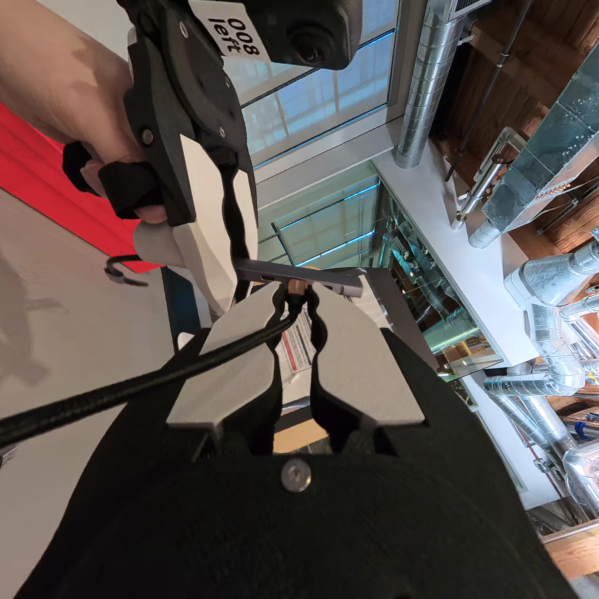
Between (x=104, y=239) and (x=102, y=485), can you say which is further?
(x=104, y=239)

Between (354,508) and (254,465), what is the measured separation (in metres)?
0.021

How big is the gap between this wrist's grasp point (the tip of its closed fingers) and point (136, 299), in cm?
42.8

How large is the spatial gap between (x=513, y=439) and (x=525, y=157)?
3.311 m

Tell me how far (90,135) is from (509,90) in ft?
11.877

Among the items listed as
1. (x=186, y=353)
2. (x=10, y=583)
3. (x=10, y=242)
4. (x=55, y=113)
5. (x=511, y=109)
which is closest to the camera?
(x=186, y=353)

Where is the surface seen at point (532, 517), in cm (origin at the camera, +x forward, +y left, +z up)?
(325.0, -301.2, -282.2)

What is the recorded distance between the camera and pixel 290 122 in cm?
301.0

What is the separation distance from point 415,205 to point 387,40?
1685 millimetres

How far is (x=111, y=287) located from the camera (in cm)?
41.4

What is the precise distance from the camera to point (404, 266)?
473.1 cm

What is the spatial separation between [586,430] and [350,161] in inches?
155.30

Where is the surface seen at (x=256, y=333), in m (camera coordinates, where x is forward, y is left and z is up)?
(0.091, 0.015, -0.012)

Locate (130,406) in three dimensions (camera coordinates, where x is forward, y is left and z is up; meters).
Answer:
(0.068, 0.045, -0.029)

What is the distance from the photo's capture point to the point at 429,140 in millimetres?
3299

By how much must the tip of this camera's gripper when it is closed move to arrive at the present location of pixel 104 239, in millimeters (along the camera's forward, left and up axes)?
(259, 313, 89)

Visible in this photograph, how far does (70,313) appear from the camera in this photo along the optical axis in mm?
331

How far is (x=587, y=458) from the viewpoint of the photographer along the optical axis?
219.1 centimetres

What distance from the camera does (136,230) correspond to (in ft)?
0.475

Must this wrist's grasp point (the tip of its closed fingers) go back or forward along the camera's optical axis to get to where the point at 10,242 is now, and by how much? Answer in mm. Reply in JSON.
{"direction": "forward", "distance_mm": 150}

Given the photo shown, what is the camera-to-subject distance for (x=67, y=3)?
5.559 ft

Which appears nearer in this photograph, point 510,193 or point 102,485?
point 102,485

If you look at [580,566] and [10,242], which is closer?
[10,242]

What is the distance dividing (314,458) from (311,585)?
18 millimetres

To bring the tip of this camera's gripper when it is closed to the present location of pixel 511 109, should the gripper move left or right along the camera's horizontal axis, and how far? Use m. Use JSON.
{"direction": "right", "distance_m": 2.065}

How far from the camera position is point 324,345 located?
0.287ft

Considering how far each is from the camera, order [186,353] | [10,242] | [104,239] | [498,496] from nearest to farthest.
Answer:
[498,496] < [186,353] < [10,242] < [104,239]
